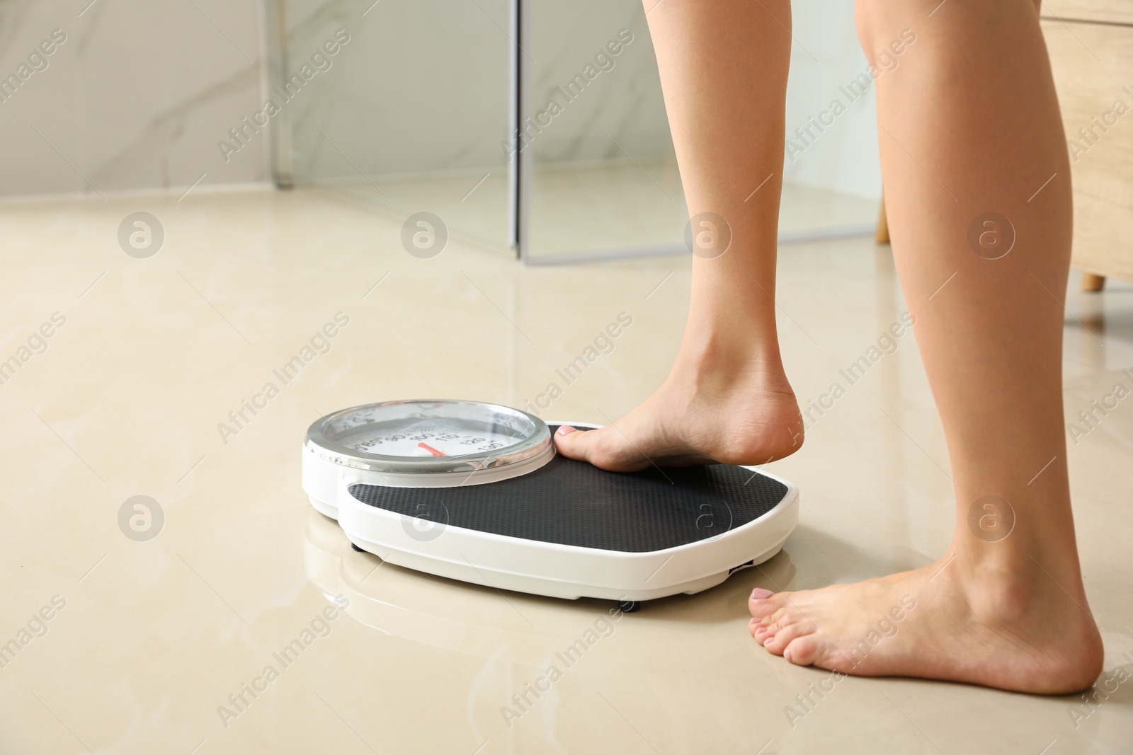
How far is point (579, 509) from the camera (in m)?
2.13
